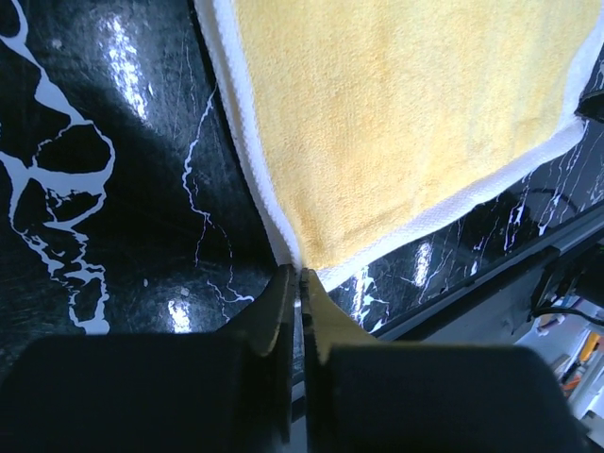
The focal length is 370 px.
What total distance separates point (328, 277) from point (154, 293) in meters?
0.075

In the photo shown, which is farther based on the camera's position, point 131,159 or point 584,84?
point 584,84

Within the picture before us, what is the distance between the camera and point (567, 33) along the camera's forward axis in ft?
0.637

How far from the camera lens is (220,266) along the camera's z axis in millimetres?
138

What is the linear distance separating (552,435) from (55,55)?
11.0 cm

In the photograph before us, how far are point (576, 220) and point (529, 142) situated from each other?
8.67 inches

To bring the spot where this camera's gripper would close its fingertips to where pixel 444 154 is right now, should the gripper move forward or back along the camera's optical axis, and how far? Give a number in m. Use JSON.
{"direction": "forward", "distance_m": 0.028}

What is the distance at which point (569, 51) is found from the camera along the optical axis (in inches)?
8.00

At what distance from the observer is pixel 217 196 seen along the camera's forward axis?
12.5 cm

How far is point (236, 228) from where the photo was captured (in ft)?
0.442

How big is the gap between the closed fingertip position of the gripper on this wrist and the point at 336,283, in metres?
0.030

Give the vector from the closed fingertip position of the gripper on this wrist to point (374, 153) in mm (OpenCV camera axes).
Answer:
(31, -51, 4)

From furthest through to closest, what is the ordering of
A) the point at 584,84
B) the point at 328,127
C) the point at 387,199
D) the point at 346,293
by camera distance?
the point at 584,84 → the point at 346,293 → the point at 387,199 → the point at 328,127

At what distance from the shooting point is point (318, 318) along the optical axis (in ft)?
0.300

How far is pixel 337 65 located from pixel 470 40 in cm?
7.1

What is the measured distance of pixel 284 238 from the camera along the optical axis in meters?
0.142

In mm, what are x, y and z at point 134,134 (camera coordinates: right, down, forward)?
(-47, -26, 101)

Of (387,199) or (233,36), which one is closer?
(233,36)

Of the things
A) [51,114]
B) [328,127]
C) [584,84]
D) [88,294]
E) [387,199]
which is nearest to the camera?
[51,114]

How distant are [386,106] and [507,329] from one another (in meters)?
0.340

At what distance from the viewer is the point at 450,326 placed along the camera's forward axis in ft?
0.971

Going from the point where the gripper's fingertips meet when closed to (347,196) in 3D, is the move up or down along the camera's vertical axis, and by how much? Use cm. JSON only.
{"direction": "up", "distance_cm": 3.3}

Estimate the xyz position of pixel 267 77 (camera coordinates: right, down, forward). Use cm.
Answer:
(-1.1, -4.7, 11.3)

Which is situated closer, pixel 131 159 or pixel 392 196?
pixel 131 159

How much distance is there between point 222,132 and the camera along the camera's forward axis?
4.55 inches

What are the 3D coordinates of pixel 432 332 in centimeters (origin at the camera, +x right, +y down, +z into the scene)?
(10.0, 7.9, 28.2)

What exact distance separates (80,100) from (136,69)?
1.6 centimetres
